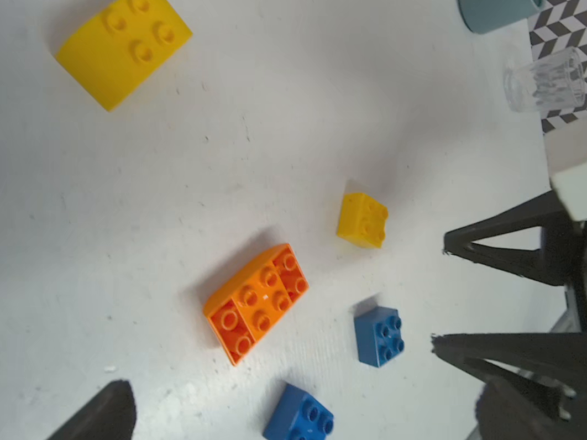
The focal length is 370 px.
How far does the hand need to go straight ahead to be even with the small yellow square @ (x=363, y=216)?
about 17.1 centimetres
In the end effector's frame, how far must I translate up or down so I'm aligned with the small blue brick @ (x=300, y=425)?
down by 14.0 centimetres
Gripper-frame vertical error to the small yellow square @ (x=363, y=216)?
down by 6.3 centimetres
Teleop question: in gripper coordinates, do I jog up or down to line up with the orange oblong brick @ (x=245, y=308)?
down
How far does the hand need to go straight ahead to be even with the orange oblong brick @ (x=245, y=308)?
about 9.3 centimetres
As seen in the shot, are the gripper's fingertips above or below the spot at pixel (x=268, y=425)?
above
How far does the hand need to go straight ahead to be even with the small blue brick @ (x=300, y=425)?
about 7.4 centimetres
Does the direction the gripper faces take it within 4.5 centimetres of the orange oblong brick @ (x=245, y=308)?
nope
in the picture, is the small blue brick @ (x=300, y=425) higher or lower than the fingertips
lower
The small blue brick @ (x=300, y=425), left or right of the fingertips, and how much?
right by 1.1 centimetres
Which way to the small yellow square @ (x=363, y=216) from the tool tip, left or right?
right
